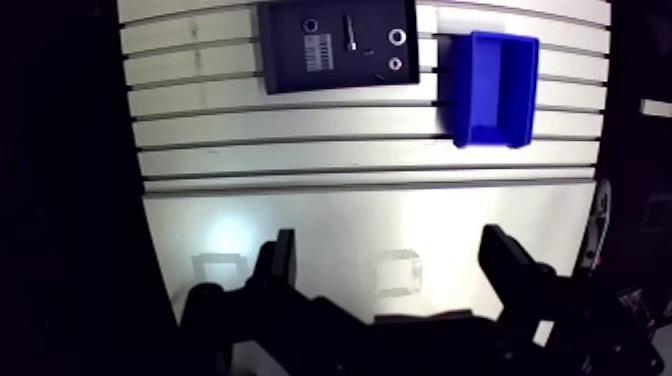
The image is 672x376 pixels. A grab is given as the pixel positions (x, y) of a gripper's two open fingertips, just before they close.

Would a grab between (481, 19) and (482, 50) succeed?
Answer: Yes

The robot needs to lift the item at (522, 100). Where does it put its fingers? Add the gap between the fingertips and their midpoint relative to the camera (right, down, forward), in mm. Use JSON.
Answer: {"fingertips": [[448, 90], [478, 88]], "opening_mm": 45, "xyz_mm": [194, -140, 484]}

